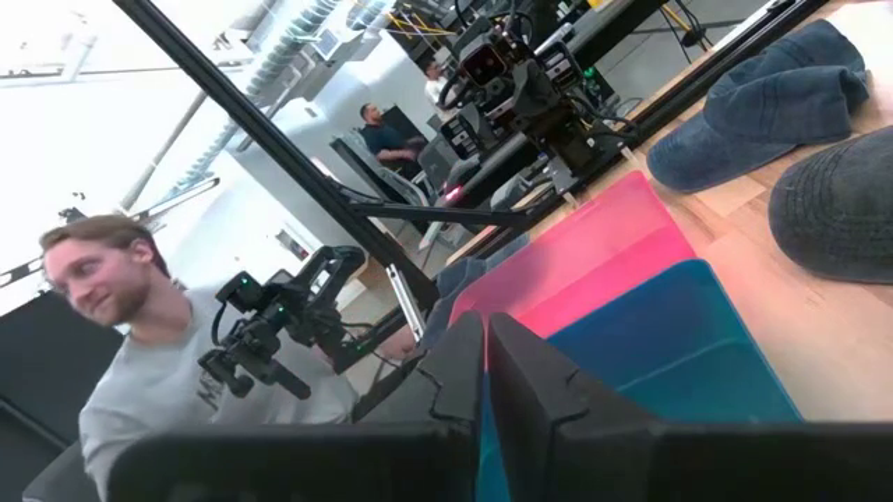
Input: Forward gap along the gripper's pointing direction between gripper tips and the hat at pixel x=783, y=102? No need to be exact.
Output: 32 cm
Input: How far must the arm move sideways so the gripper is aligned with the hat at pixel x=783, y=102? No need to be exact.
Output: 29 cm right
